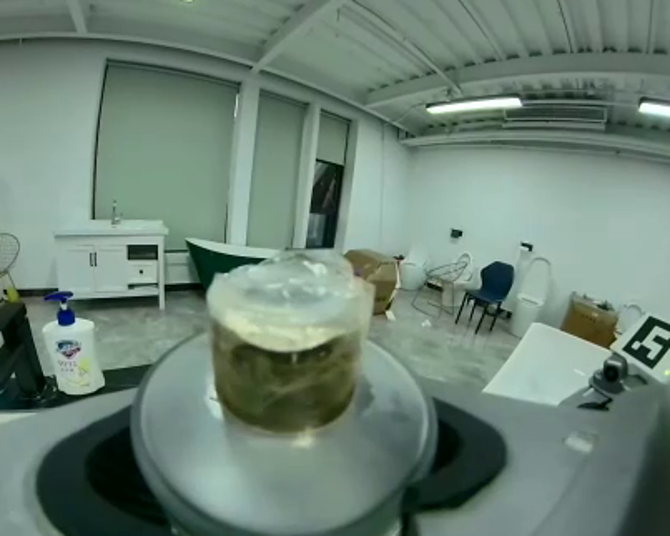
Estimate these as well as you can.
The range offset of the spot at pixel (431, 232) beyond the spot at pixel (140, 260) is 270 cm.
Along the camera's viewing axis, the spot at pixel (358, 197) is 398 cm out.
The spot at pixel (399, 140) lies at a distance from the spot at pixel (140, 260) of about 444 cm.
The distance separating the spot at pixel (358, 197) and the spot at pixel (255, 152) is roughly 178 cm.
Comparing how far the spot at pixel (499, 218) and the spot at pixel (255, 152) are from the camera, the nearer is the spot at pixel (255, 152).
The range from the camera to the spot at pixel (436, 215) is 439 cm.
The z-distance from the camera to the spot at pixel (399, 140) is 431 cm.
